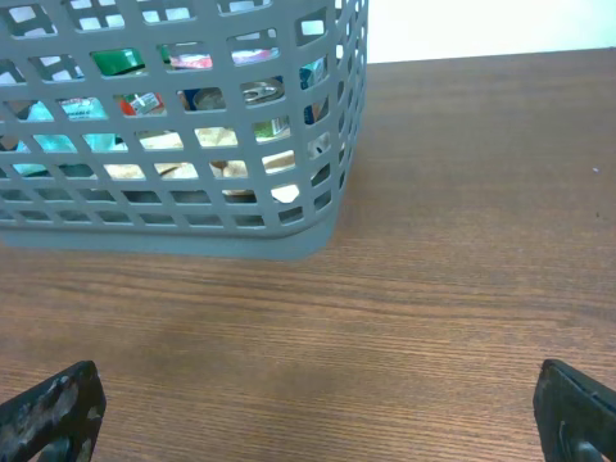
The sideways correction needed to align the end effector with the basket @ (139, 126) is 0.10 meters left.
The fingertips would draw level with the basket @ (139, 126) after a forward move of 0.16 meters.
